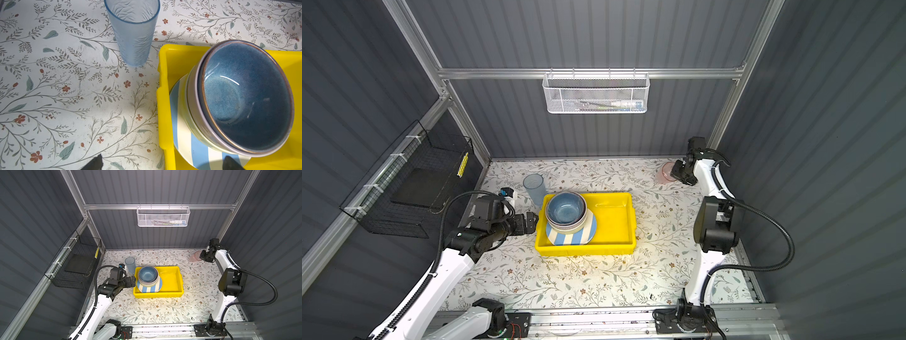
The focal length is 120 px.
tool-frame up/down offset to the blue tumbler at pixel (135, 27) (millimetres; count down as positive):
-87
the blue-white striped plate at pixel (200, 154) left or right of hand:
right
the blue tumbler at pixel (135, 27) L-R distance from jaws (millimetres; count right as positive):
-35
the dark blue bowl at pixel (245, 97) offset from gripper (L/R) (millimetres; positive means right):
153
